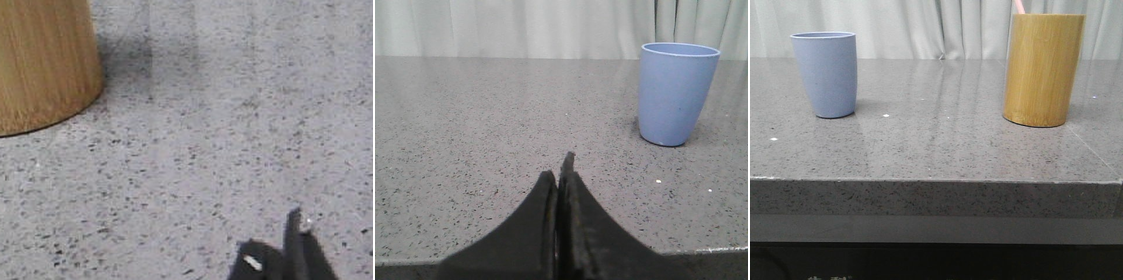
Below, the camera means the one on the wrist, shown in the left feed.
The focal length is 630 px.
Straight-line distance, the surface at (127, 64) to the surface at (343, 162): 14.9 cm.
Straight-line distance, the surface at (120, 222) to the surface at (277, 246): 5.9 cm.
Straight-line distance, the surface at (117, 61) to the surface at (364, 25): 14.6 cm.
Depth comparison of the surface at (127, 64) and the surface at (277, 246): the farther is the surface at (127, 64).
From the look of it, the surface at (343, 162) is 25.3 cm from the camera.
The camera is separated from the surface at (364, 25) by 36.9 cm.
